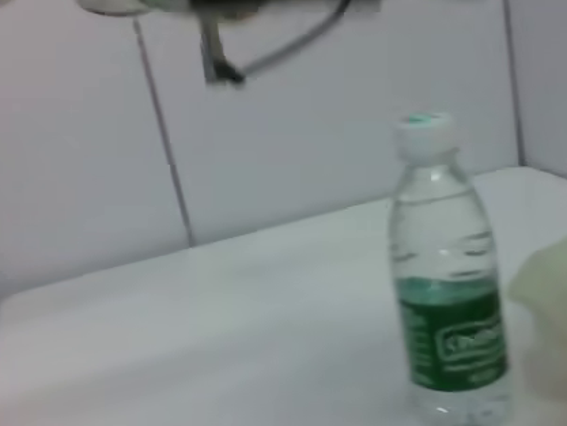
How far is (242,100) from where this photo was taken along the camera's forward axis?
2.835 ft

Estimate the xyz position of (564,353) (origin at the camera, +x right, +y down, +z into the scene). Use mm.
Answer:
(155, 77, 442)

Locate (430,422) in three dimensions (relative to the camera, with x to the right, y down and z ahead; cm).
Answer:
(8.5, 12.2, 47.1)

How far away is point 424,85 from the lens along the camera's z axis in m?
0.905

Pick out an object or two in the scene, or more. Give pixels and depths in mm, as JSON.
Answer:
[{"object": "bottle", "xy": [452, 275], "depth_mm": 432}]

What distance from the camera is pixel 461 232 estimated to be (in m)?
0.430

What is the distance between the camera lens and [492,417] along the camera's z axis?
0.457 meters

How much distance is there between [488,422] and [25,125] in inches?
21.71

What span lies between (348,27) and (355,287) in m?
0.311

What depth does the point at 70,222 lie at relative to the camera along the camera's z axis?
855mm

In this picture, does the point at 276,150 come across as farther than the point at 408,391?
Yes

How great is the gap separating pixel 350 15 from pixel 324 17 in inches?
1.09

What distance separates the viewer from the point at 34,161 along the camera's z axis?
83.2cm

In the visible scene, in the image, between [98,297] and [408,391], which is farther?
[98,297]

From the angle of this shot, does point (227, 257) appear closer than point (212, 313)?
No

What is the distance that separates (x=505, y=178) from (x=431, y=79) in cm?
13.9

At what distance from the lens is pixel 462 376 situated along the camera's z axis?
446 mm

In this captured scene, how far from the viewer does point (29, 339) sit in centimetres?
72.2
